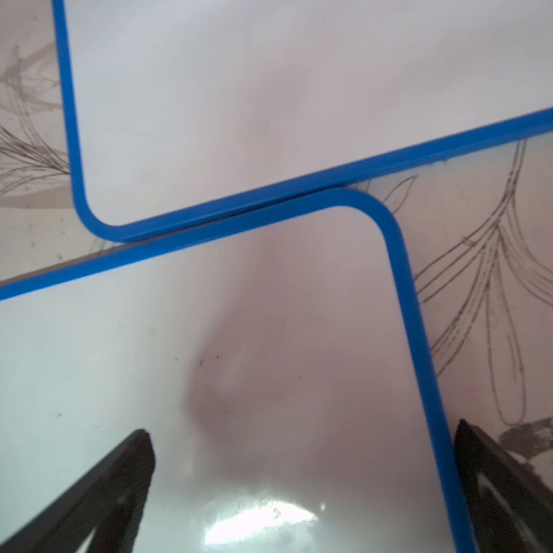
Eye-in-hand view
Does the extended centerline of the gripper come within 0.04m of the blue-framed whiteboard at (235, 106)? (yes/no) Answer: no
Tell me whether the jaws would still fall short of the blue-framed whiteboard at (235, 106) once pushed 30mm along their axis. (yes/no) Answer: yes
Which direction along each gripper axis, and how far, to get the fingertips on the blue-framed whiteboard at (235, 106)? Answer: left 0.027m, up 0.087m and forward 0.071m
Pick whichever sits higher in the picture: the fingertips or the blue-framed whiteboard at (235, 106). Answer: the blue-framed whiteboard at (235, 106)
